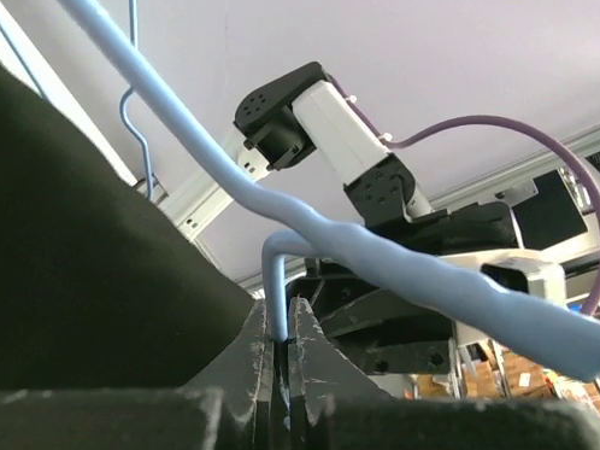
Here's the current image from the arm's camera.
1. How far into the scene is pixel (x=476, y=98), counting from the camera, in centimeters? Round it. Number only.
77
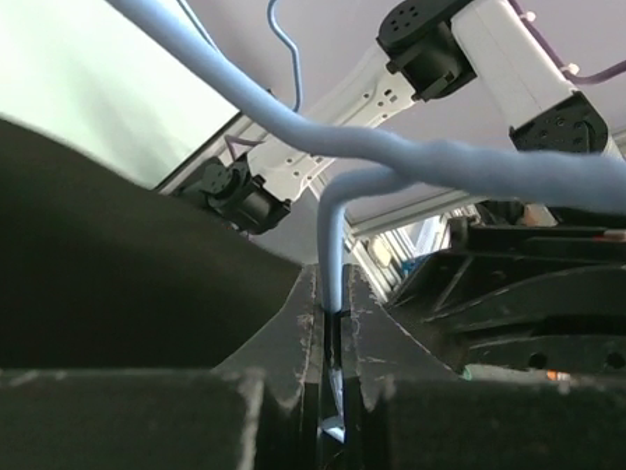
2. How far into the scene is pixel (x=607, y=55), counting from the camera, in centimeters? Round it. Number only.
70
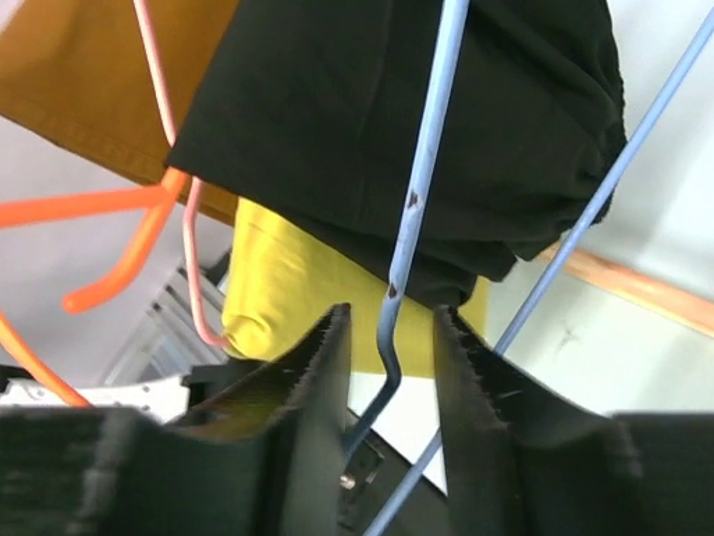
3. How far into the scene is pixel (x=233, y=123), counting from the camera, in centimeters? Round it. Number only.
21
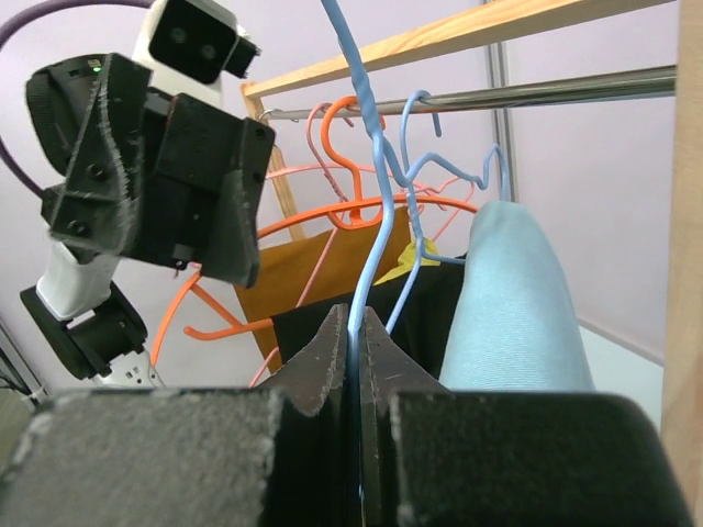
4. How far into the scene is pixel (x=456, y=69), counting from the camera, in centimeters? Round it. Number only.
86
